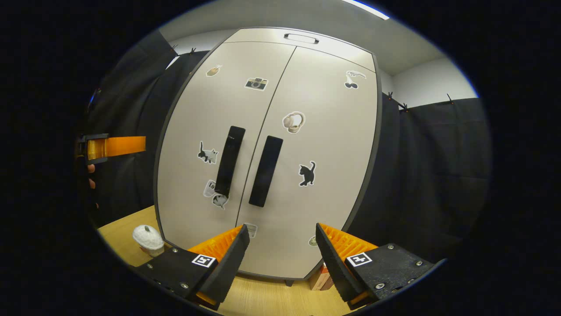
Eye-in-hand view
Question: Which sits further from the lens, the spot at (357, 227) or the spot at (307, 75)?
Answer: spot at (357, 227)

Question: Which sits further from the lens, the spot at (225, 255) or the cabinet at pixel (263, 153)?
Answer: cabinet at pixel (263, 153)

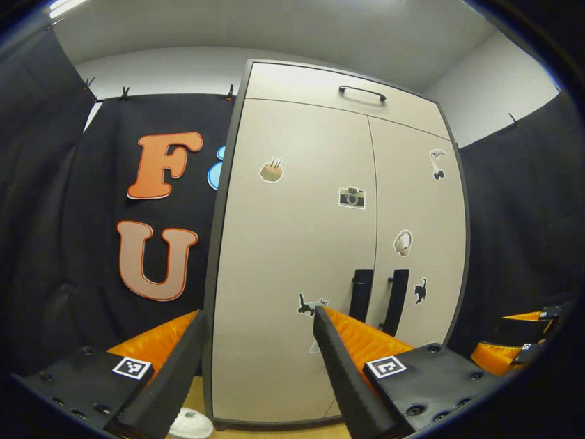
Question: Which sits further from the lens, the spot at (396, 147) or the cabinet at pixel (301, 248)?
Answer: spot at (396, 147)

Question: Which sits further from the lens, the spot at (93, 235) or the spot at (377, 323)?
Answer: spot at (93, 235)

